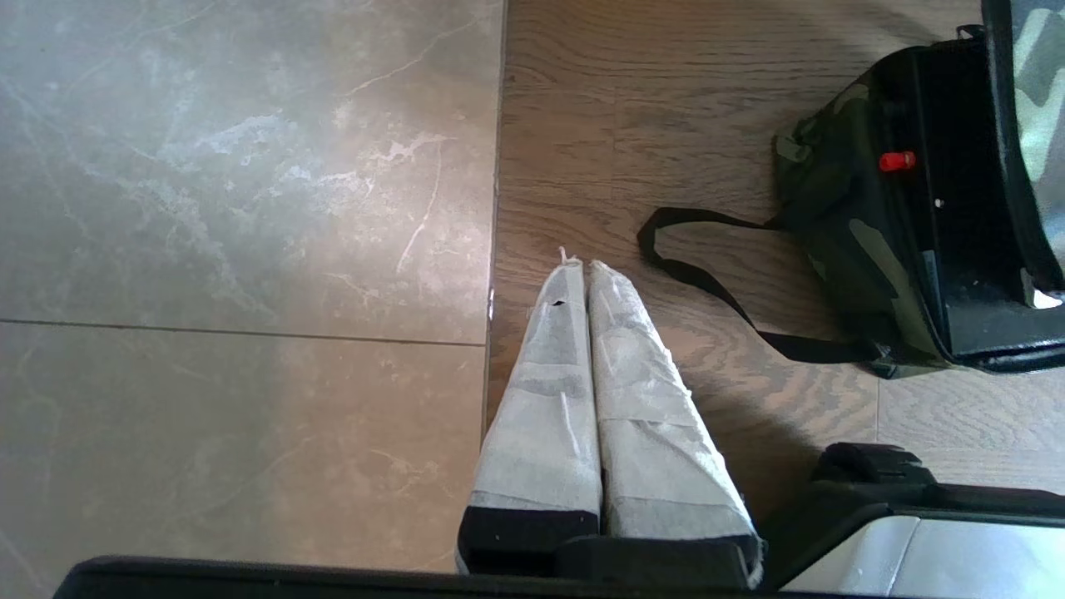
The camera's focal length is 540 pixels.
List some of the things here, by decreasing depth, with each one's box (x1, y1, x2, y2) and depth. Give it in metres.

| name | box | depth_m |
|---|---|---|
| small red object | [879, 151, 916, 172] | 0.455 |
| camouflage bag | [638, 0, 1065, 378] | 0.446 |

